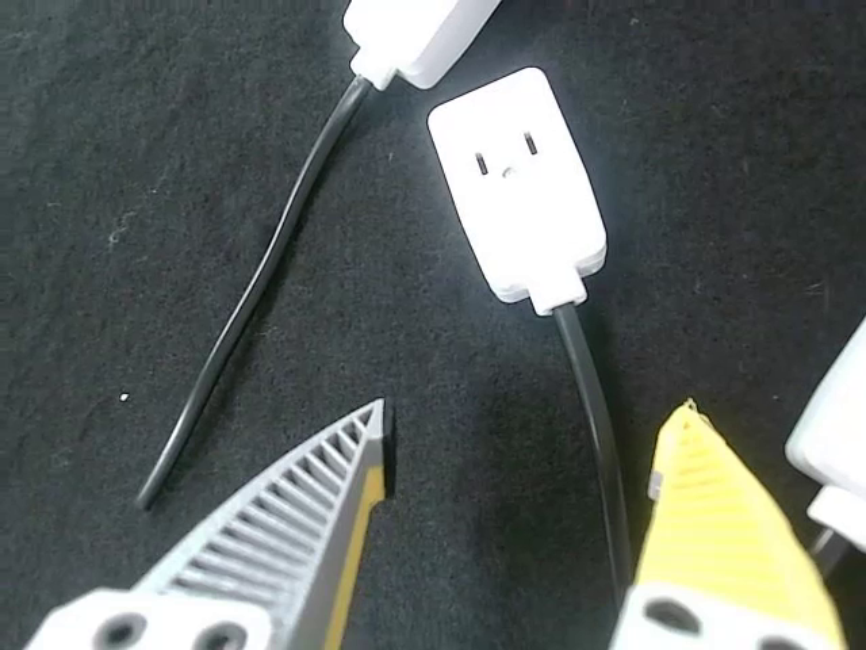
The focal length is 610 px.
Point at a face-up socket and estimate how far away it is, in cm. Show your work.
Location: (518, 183)
Endpoints: (462, 223), (584, 172)
Span in the image = sqrt((584 - 462)^2 + (223 - 172)^2) = 132 px
Physical span: about 3.0 cm
Depth = focal length * physical span / span in the image = 610 * 3.0 / 132 = 13.9 cm
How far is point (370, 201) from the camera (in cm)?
17.3
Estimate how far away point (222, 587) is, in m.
0.081
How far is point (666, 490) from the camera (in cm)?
10.1
